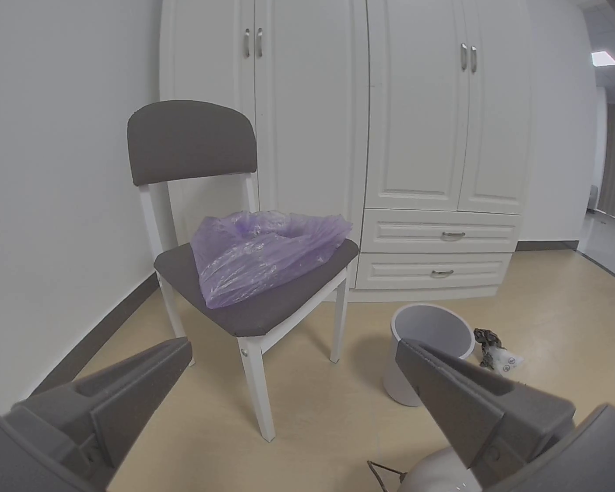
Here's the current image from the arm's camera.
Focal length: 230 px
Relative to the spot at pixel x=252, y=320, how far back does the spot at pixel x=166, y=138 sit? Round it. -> It's 14 cm farther away.
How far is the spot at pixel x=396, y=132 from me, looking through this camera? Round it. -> Estimated at 72 cm.
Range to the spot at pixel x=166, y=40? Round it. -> About 57 cm.
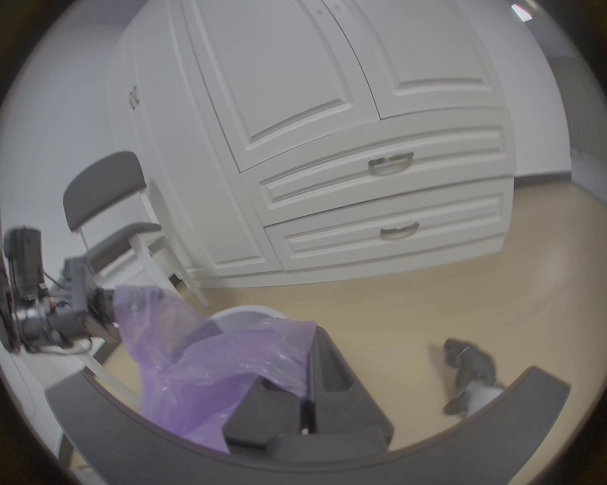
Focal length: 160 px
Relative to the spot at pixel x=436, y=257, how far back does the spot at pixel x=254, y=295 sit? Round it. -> It's 23 cm farther away.
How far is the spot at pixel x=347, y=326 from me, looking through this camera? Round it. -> Estimated at 40 cm.
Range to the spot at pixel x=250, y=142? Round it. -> About 39 cm.
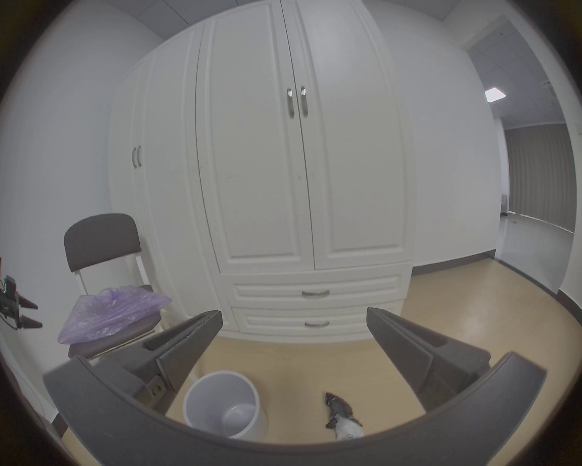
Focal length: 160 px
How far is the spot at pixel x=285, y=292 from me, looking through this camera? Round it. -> Estimated at 61 cm.
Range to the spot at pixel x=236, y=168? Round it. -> About 51 cm.
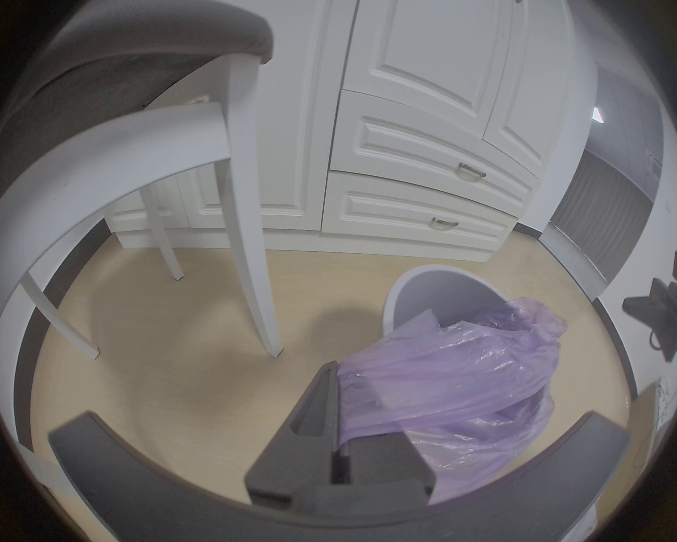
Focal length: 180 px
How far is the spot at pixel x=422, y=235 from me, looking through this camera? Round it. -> Estimated at 58 cm.
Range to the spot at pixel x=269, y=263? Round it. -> About 53 cm.
